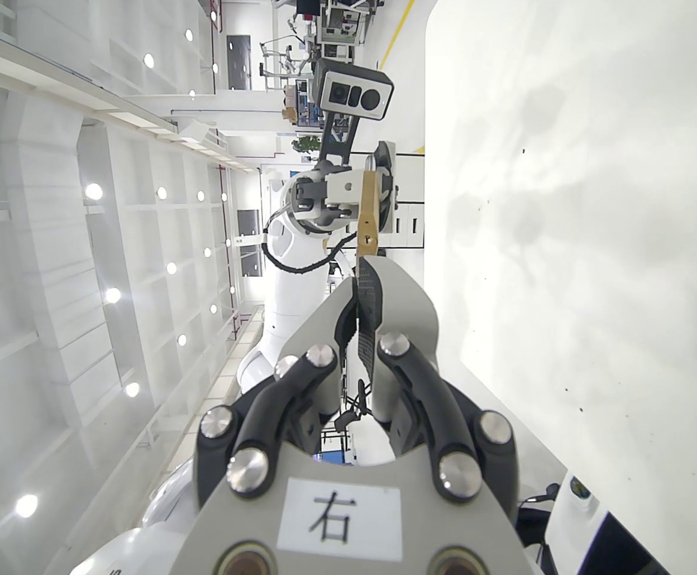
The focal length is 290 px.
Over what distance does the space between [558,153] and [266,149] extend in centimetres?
670.6

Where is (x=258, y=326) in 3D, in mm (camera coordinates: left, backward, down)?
(1990, -6597, 889)

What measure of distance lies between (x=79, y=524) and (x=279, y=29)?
27.047 feet

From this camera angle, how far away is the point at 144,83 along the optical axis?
3.689 m

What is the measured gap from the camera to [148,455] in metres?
4.083

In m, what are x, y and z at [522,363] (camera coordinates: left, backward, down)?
(-0.198, -0.320, 0.085)

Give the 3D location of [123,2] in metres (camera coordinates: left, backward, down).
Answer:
(2.794, -3.006, -3.516)

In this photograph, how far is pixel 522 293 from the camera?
1.017ft

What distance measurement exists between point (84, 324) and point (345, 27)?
5.708m

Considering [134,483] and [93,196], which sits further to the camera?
[134,483]

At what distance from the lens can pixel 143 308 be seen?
4.159 metres

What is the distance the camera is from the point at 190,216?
5.433 metres

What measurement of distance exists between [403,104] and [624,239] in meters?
3.355

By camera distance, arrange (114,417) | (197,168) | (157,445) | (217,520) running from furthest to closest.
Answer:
(197,168) > (157,445) > (114,417) > (217,520)

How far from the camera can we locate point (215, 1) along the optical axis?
5010 millimetres

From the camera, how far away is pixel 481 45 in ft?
1.101

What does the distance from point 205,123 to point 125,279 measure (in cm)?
281.4

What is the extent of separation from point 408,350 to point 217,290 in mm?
6771

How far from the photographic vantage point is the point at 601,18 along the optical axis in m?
0.184

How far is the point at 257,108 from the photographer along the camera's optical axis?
460.1 centimetres

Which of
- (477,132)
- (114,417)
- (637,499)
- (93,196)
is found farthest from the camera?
(114,417)

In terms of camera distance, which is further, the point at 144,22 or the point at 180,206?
the point at 180,206

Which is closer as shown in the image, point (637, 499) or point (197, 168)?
point (637, 499)
